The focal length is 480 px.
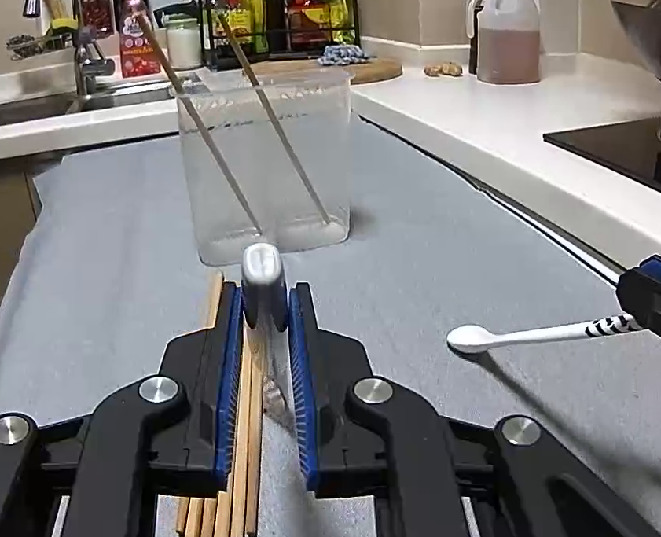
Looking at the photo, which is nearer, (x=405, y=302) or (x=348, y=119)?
(x=405, y=302)

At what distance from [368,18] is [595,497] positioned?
4.160ft

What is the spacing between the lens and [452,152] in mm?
571

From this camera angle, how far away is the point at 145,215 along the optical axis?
502 mm

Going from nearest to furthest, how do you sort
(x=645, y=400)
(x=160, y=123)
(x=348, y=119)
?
(x=645, y=400), (x=348, y=119), (x=160, y=123)

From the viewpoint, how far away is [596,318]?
33.2cm

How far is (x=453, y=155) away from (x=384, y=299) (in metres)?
0.28

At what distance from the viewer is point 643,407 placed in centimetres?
25.3

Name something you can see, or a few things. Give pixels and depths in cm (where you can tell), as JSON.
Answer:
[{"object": "grey mat", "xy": [424, 292], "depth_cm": 38.0}, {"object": "spoon", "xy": [526, 336]}, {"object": "clear container", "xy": [266, 167]}]

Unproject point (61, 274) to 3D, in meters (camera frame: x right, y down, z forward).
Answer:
(-0.244, 0.014, 0.397)

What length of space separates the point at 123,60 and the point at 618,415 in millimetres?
1268

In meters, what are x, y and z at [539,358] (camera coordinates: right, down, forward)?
(0.142, 0.066, 0.305)

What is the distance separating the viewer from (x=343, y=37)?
3.853 feet

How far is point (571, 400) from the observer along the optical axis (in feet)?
0.89

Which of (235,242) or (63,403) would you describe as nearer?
(63,403)

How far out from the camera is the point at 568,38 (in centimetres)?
91.5

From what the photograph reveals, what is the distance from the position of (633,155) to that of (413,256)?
11.83 inches

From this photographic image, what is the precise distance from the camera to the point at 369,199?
20.86 inches
